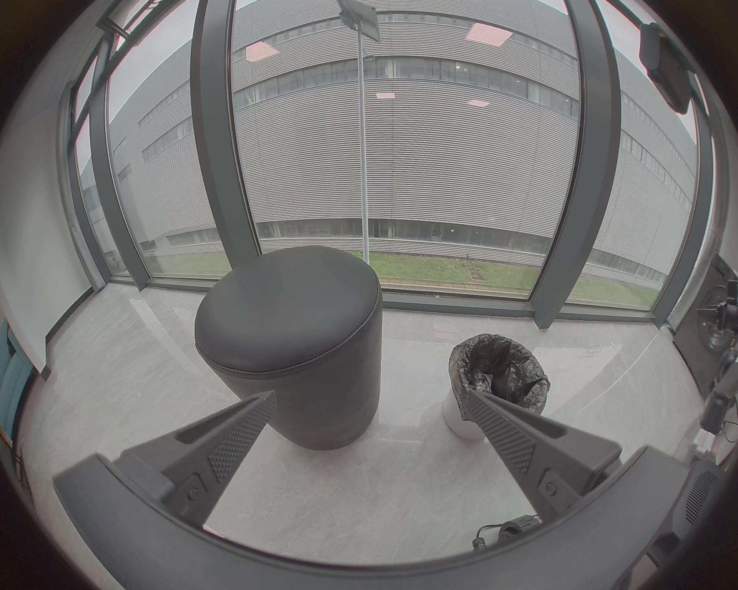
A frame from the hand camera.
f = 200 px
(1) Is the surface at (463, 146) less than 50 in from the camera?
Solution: yes
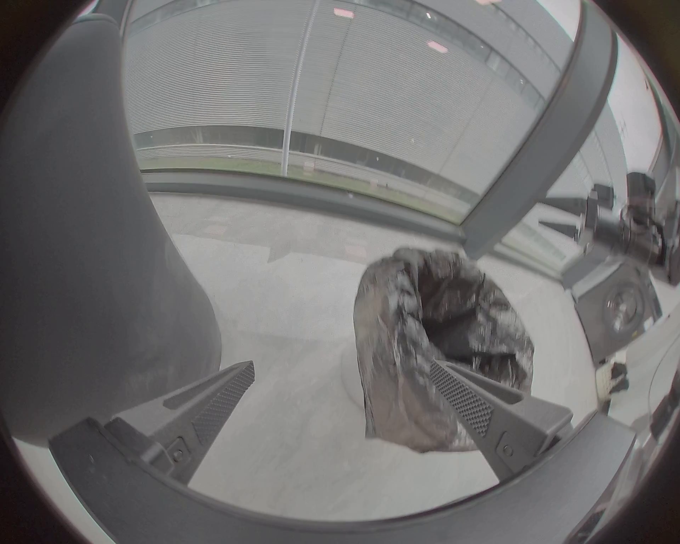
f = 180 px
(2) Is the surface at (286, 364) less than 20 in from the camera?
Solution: yes
